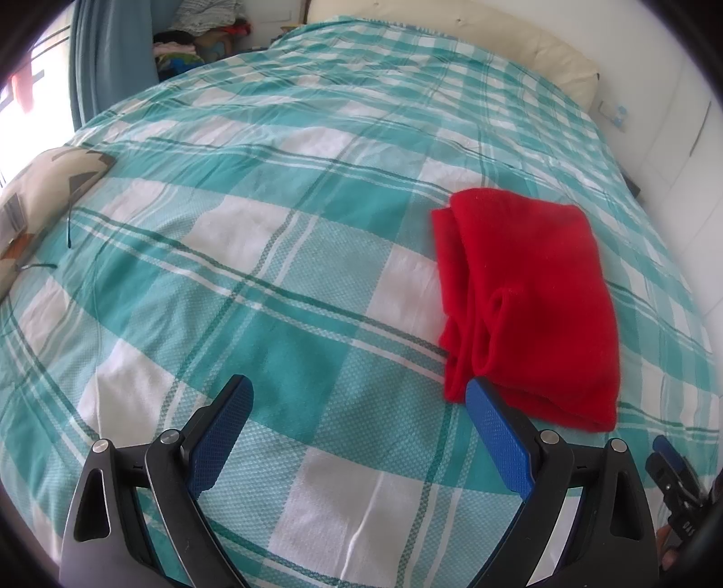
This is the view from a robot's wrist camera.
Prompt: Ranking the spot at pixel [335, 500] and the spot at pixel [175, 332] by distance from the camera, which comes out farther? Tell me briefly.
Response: The spot at pixel [175, 332], by depth.

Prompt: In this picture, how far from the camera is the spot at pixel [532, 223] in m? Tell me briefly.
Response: Roughly 0.239 metres.

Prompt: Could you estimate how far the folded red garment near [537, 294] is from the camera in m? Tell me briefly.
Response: Its depth is about 0.191 metres.

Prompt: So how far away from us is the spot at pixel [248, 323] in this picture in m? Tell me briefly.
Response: I'd say 0.181 metres.

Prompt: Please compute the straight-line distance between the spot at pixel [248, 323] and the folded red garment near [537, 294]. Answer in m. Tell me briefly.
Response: Just about 0.220 metres.

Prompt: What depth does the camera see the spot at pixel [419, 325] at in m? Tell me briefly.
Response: 0.201 metres from the camera.

